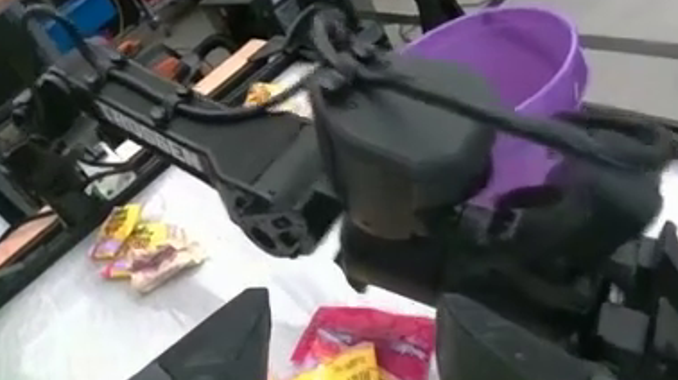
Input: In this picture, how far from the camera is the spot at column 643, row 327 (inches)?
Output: approximately 9.7 inches
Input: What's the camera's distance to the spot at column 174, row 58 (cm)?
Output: approximately 231.2 centimetres
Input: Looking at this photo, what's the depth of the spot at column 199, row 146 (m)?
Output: approximately 0.337 metres
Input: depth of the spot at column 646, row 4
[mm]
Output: approximately 2041 millimetres
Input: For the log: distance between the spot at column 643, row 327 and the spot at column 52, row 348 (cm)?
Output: approximately 55.9 centimetres
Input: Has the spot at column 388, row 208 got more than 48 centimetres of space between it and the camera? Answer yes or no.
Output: no
